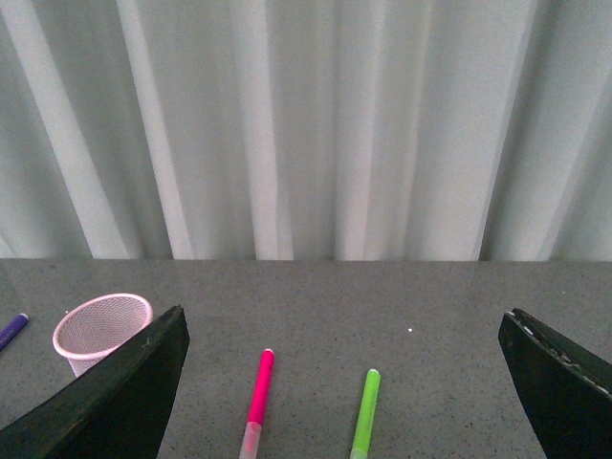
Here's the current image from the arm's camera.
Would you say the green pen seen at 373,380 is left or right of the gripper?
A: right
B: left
A
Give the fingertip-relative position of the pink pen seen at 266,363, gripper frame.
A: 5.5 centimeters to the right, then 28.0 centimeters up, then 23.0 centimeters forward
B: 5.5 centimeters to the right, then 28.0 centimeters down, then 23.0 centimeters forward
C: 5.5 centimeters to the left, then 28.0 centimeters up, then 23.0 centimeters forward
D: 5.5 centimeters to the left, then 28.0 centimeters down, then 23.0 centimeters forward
D
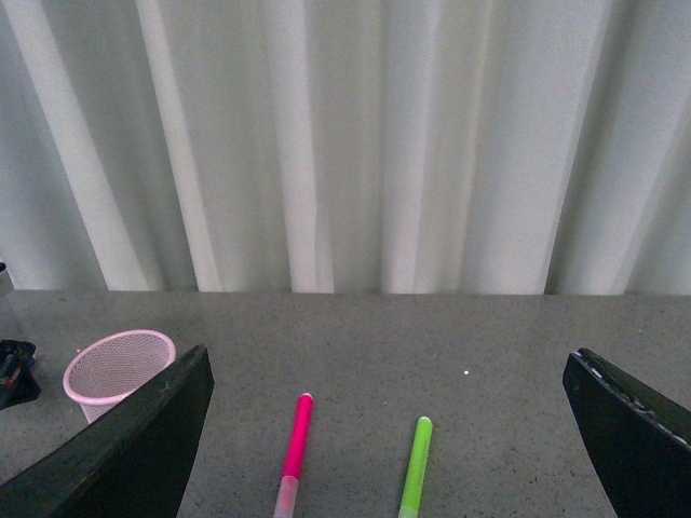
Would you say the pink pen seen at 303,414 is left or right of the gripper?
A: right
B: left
B
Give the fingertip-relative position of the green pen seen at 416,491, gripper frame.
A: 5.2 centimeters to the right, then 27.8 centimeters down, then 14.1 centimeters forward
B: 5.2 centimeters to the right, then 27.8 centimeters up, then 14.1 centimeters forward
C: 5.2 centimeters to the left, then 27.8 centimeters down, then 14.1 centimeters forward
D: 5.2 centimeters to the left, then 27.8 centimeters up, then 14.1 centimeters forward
A
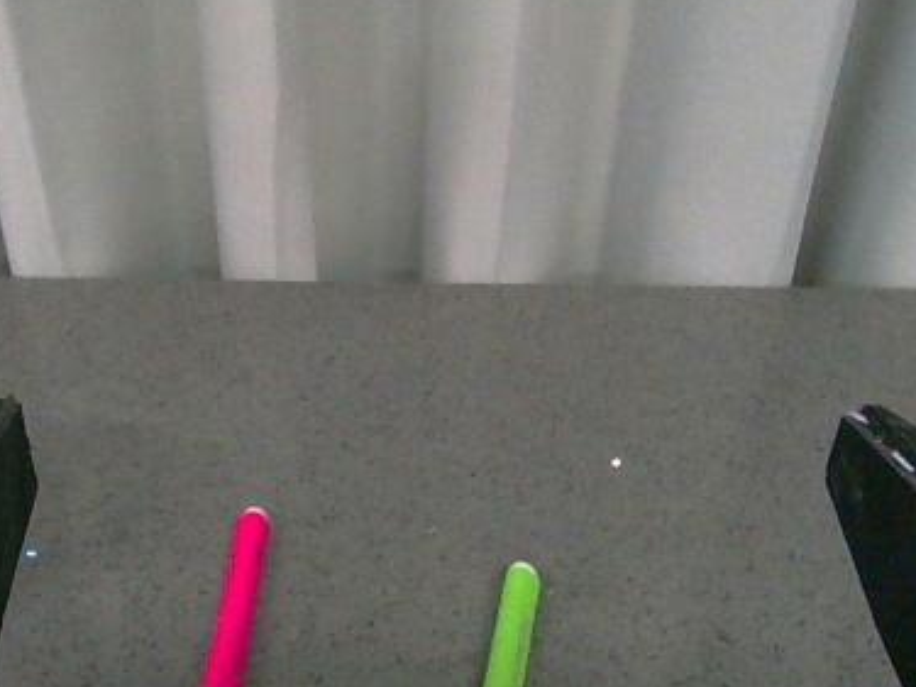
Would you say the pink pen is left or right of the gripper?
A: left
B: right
A
